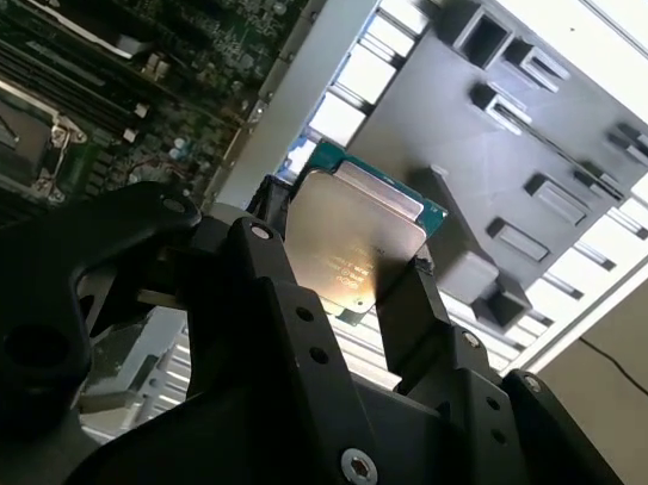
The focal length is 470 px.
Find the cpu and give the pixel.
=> (353, 246)
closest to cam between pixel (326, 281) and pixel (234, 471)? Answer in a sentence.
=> Comparing pixel (326, 281) with pixel (234, 471), the nearer to the camera is pixel (234, 471).
